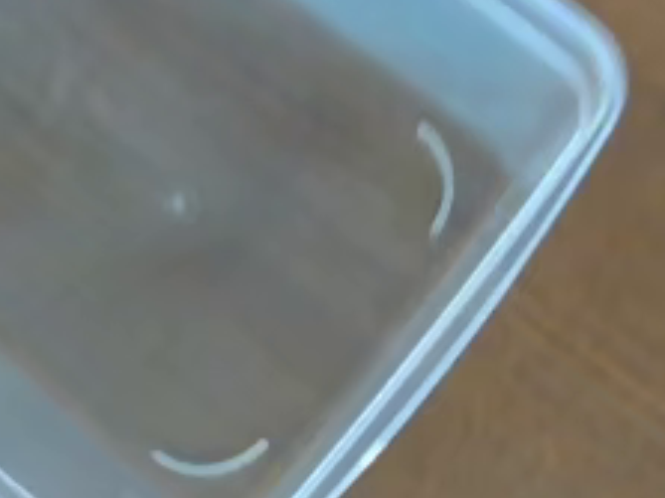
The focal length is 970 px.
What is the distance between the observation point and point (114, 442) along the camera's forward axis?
32.9 centimetres

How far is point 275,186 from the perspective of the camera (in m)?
0.343

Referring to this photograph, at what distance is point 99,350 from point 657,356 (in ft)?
0.629

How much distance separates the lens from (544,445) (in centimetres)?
32.8

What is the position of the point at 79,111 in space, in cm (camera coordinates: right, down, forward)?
(-9.2, -4.9, 34.7)

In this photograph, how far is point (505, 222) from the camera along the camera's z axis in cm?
33.8

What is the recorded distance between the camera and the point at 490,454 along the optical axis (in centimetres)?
32.8

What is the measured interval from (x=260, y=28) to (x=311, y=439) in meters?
0.148

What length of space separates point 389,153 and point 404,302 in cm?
5.3

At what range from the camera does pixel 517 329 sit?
334 mm

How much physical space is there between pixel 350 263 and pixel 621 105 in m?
0.109

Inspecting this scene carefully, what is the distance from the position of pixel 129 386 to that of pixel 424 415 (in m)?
0.102

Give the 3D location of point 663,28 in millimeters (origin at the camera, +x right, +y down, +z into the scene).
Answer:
(118, -78, 352)

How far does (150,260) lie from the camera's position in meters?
0.339

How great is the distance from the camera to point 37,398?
331 mm

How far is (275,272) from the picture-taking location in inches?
13.31

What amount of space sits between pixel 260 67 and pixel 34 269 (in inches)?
4.27

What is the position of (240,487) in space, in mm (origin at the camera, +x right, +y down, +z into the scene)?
(-32, 81, 326)
